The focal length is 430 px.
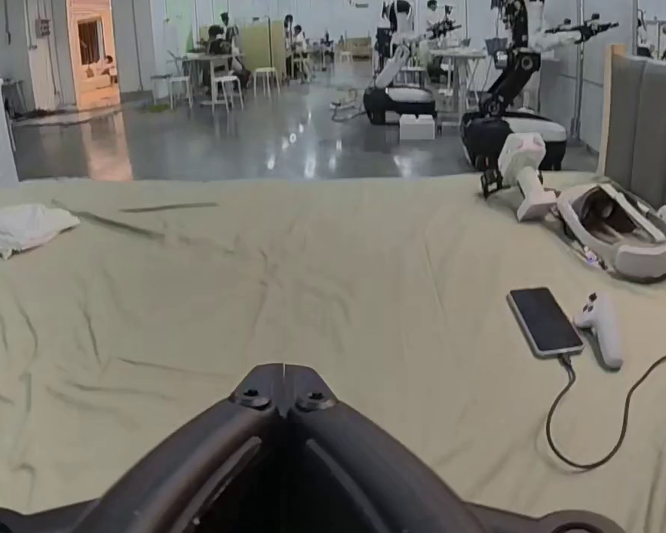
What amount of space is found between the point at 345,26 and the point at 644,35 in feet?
17.448

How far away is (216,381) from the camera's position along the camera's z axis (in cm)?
49.6

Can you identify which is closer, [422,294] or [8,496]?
[8,496]

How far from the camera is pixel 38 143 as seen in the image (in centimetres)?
429.7

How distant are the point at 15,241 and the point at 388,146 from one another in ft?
10.001

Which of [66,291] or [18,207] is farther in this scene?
[18,207]

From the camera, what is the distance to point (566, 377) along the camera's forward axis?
0.481 m

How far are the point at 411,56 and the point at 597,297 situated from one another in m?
3.950

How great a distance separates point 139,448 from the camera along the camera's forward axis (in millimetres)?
400

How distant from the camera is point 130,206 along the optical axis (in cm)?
100.3

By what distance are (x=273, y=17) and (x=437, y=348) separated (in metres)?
7.356

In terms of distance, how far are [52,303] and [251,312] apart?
0.340 meters

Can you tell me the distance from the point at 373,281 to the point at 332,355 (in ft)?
0.624

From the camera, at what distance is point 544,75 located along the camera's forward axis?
3.687 meters

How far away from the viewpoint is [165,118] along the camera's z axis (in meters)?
5.081

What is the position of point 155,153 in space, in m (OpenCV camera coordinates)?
(-1.610, -0.991, 3.562)

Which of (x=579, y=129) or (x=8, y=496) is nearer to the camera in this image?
(x=8, y=496)

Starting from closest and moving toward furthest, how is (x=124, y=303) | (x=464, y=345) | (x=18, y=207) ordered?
(x=464, y=345)
(x=124, y=303)
(x=18, y=207)

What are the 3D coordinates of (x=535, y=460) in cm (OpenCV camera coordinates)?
(20.5, 20.4, 38.7)

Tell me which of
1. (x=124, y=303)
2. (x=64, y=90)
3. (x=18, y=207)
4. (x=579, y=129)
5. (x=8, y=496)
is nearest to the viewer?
(x=8, y=496)

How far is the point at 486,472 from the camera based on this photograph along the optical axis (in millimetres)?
383

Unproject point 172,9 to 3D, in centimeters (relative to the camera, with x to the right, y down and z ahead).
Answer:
(-269.9, -428.7, 597.1)

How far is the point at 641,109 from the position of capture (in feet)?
2.777
